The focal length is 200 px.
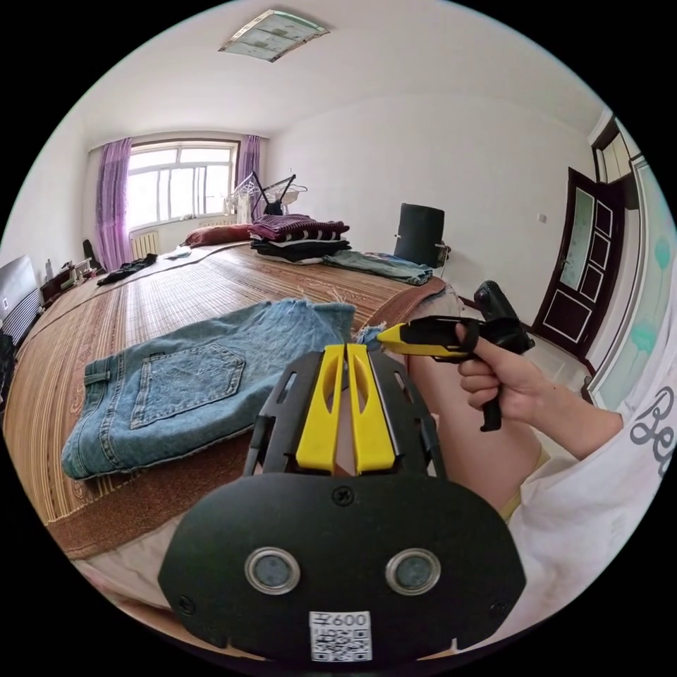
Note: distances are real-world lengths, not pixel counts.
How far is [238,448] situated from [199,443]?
0.067m

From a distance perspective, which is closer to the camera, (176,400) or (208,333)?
(176,400)

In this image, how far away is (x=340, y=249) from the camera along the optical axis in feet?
4.747

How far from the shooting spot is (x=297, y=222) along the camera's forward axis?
1126 millimetres

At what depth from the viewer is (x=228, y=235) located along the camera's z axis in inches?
73.84

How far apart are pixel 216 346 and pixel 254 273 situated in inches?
27.65

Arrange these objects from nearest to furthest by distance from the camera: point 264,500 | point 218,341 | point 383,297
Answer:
point 264,500, point 218,341, point 383,297

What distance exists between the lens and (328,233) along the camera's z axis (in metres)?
1.310

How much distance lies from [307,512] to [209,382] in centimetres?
41.5

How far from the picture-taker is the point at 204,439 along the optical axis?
0.838 feet

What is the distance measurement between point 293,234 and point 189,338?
0.951 meters

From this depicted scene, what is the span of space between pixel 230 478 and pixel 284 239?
1238 millimetres

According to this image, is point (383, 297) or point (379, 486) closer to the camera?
point (379, 486)

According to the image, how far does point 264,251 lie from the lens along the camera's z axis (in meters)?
1.238

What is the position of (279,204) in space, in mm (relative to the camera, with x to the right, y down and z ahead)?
(-1336, -2942, 3487)

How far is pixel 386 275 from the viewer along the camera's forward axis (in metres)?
1.074

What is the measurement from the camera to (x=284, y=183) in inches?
137.87

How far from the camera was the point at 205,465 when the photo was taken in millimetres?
248

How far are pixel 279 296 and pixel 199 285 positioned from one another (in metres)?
0.535

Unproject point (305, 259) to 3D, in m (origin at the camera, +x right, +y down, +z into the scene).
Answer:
(-0.241, -0.537, 1.190)

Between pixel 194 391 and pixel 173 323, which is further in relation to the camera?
pixel 173 323

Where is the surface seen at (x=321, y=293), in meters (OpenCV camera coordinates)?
(-0.083, -0.199, 0.770)

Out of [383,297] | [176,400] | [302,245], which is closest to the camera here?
[176,400]
